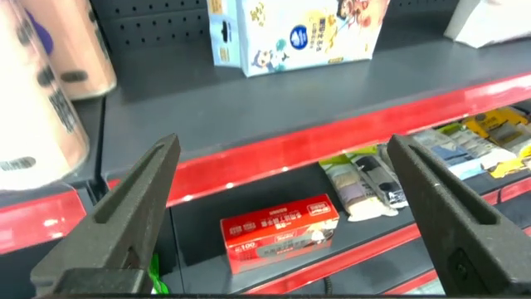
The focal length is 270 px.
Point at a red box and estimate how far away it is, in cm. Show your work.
Pixel: (274, 233)
Opposite edges: (226, 247), (338, 219)
Apparent span = √((338 − 226)² + (247 − 219)²) = 115 px
Physical span ≈ 23.3 cm
Depth = focal length × physical span ÷ apparent span = 270 × 23.3 ÷ 115 = 54.7 cm
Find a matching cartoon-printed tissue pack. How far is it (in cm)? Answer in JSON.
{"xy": [274, 36], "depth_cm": 35.5}
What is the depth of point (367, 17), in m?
0.376
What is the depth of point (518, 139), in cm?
82.9
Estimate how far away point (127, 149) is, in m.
0.283
